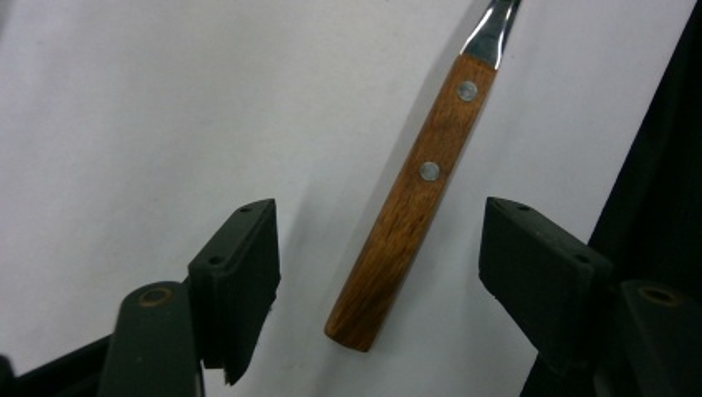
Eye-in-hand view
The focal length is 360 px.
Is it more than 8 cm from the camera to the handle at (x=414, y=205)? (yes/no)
Yes.
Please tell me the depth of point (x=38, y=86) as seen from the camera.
12.1 cm.
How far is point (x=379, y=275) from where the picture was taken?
11.8 cm.
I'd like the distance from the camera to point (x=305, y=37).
12.2 cm.
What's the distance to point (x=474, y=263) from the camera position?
12.3 cm.
